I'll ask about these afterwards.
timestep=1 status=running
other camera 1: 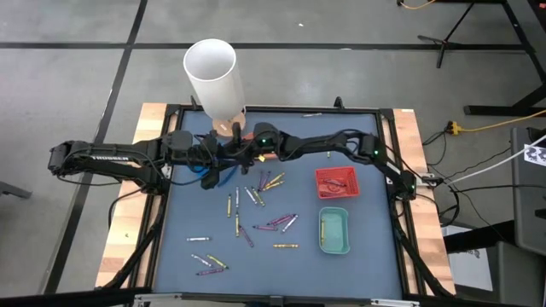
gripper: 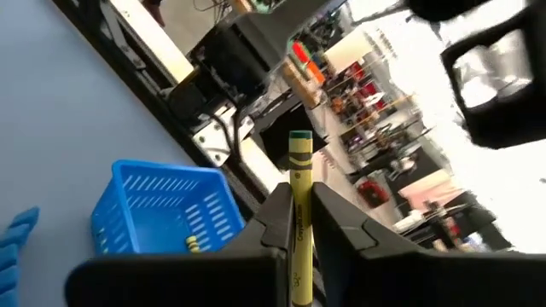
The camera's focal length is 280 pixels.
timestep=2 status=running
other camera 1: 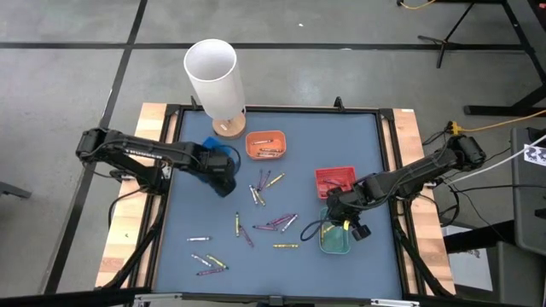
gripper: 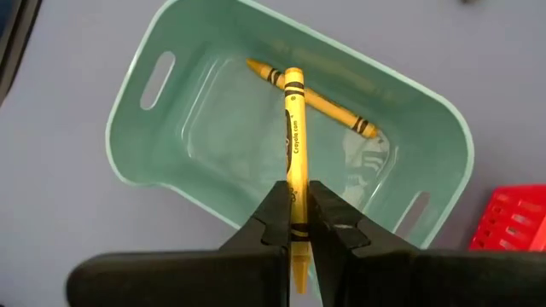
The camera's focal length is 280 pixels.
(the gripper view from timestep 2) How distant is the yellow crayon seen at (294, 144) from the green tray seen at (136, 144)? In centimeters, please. approximately 9 centimeters
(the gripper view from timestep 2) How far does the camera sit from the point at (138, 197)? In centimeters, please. approximately 20 centimeters
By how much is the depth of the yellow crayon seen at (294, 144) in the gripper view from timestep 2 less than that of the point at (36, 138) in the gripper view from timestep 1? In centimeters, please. 10 centimeters
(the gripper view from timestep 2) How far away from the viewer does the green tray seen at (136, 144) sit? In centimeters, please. approximately 15 centimeters
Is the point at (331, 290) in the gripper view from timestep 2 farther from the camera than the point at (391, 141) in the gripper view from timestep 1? no
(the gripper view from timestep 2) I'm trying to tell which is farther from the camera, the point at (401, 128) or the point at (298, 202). the point at (401, 128)
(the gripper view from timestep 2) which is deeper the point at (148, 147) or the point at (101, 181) the point at (101, 181)
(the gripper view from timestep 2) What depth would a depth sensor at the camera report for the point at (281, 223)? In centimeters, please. approximately 7 centimeters
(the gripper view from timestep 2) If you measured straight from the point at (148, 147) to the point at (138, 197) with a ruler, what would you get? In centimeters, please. approximately 6 centimeters
